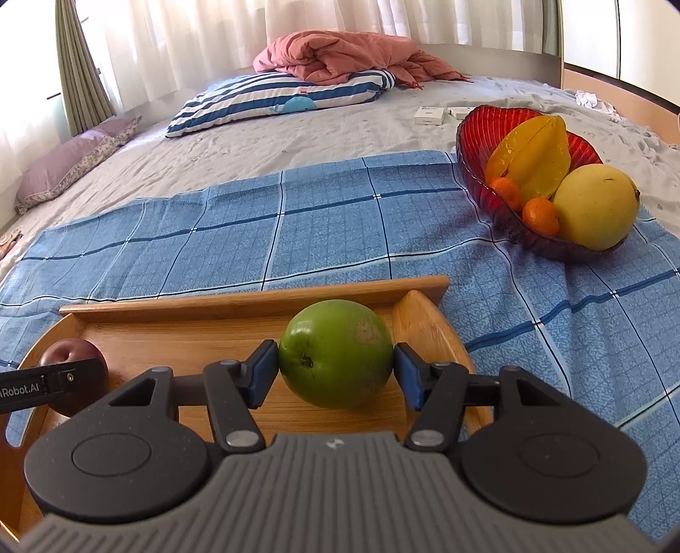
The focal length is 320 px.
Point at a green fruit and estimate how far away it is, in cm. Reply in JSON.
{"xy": [335, 352], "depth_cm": 11.7}
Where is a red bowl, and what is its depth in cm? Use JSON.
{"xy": [480, 140], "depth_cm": 30.3}
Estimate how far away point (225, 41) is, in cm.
109.6
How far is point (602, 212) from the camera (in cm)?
19.9
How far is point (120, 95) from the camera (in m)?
1.145
